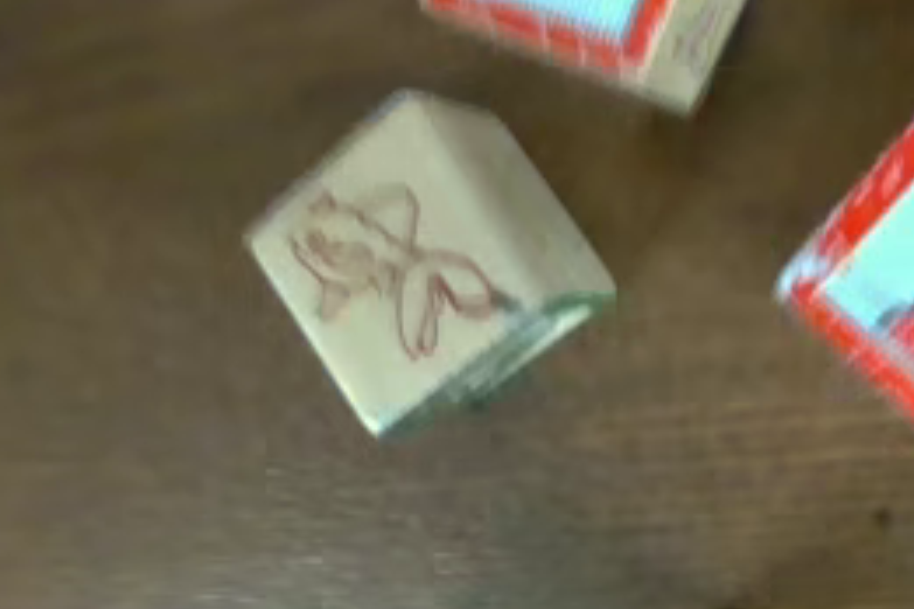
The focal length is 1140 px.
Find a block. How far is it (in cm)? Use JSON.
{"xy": [425, 253], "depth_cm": 14.4}
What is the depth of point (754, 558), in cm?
16.2
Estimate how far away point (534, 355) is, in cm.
17.1
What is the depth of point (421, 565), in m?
0.183
